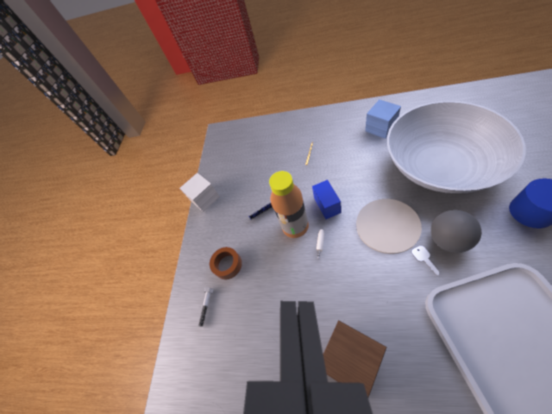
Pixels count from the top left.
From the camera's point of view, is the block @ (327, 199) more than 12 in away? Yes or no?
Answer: Yes
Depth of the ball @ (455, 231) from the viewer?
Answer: 13.1 in
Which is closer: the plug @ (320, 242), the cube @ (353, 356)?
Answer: The cube
